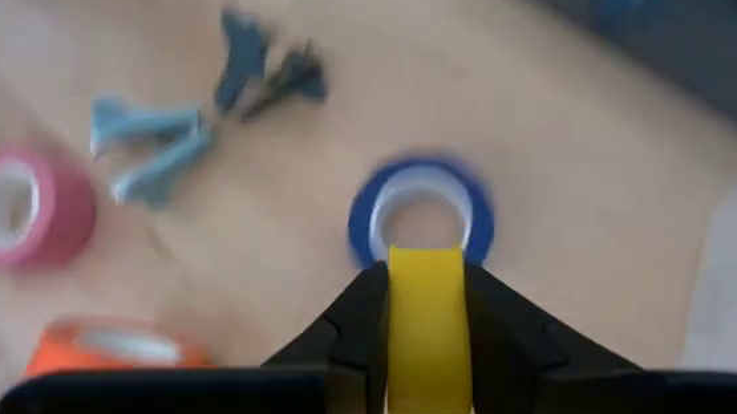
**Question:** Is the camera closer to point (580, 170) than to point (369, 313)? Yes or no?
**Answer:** no

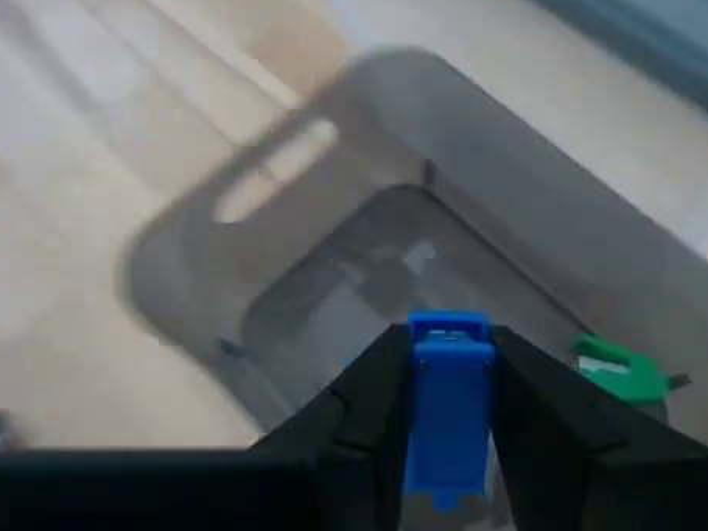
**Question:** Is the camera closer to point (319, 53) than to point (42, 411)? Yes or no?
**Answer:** no

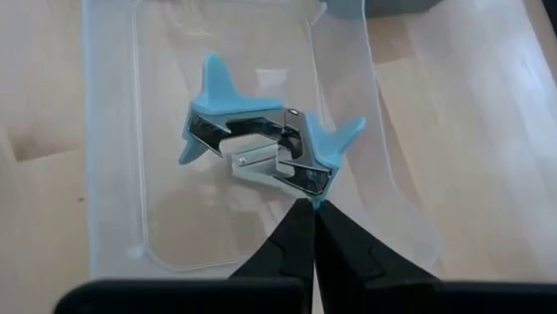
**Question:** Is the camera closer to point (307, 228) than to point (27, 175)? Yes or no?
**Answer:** yes

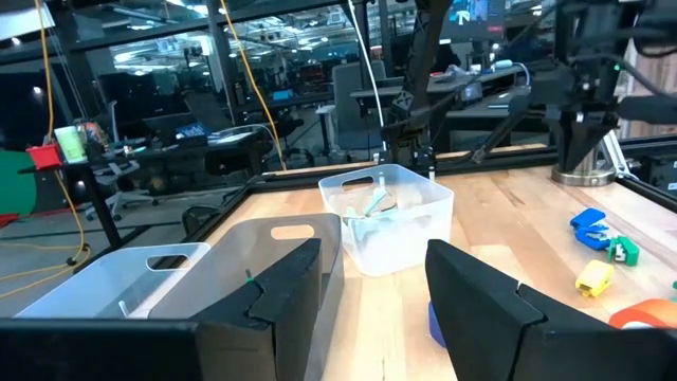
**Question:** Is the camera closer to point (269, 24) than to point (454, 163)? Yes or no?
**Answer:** no

